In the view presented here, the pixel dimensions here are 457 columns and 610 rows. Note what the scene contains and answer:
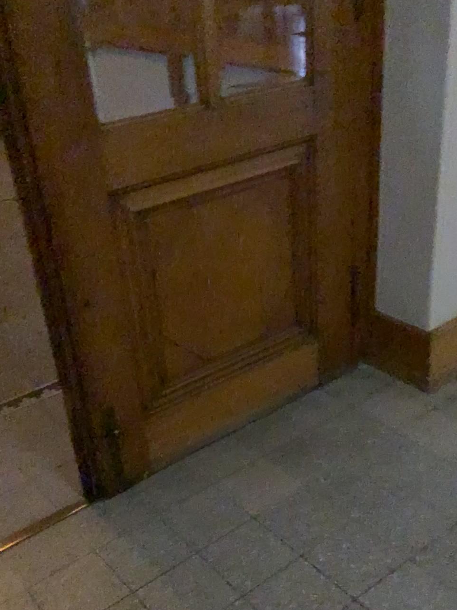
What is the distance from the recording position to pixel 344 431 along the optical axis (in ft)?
8.11

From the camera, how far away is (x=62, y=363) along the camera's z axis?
204cm

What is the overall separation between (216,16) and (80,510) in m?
2.40

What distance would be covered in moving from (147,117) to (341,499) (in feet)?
3.93

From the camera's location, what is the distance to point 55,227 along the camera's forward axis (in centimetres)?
188

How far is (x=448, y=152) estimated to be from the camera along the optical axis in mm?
2367

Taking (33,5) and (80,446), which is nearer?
(33,5)

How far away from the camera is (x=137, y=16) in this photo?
13.4 ft

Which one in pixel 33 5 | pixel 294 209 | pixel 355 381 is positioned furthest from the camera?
pixel 355 381

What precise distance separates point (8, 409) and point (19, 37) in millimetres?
1461

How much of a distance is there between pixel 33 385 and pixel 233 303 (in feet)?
3.21

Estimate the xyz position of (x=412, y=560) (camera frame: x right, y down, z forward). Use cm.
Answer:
(48, 67, 194)

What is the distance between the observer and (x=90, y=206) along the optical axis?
195 cm

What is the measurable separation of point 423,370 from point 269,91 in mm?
1098

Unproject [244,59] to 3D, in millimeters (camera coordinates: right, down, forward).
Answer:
(77, -1128, 3556)

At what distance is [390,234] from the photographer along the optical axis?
8.48 feet

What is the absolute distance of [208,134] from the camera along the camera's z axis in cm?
210

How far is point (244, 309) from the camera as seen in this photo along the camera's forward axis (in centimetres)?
241

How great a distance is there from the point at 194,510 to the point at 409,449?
2.33ft

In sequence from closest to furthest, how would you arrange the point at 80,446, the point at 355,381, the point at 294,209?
the point at 80,446
the point at 294,209
the point at 355,381

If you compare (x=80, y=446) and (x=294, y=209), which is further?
(x=294, y=209)

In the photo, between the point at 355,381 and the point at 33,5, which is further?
the point at 355,381

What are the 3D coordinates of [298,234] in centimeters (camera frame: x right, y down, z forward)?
(23, -23, 246)
